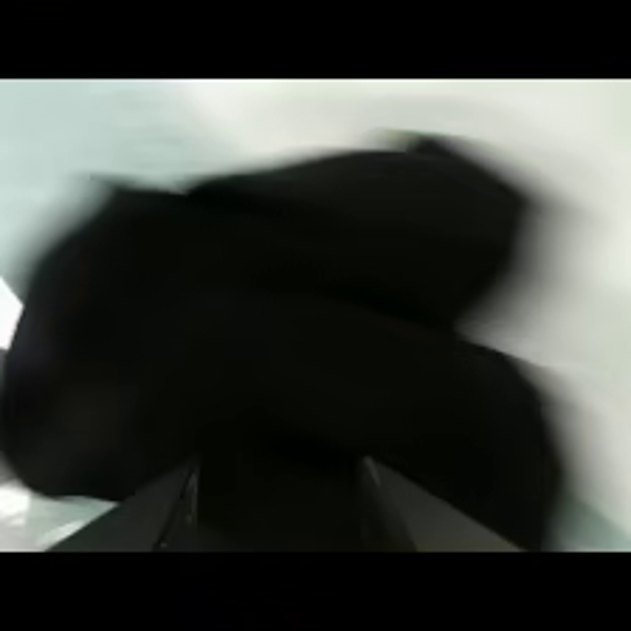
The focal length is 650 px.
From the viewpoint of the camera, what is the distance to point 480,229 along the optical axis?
0.963 feet

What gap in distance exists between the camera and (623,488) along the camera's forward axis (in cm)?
29.1

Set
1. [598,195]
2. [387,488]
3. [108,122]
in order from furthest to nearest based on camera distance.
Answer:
[108,122]
[598,195]
[387,488]

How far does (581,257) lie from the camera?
28.9cm

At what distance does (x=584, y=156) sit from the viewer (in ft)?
0.939

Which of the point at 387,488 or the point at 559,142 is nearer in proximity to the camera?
the point at 387,488

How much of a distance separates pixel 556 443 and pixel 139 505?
0.709ft

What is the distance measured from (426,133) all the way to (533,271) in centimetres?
8.5

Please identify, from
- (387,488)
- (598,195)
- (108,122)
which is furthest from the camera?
(108,122)

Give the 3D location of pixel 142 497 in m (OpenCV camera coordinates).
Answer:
(-0.032, 0.036, 0.158)

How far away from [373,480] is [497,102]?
0.208m

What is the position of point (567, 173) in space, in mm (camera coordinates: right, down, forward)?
(131, -79, 289)

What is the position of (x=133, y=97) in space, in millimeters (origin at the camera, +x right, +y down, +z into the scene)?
(-84, -152, 387)

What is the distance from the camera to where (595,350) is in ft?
0.952

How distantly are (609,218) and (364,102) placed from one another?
0.129m

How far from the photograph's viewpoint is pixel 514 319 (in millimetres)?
300

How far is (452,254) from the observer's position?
0.958ft

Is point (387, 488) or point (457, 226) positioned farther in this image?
point (457, 226)

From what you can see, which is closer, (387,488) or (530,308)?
(387,488)

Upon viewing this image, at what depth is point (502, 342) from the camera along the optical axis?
302mm

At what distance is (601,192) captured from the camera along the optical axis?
0.934 ft

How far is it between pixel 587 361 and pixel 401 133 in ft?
0.459

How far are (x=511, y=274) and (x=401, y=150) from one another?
8.1 centimetres
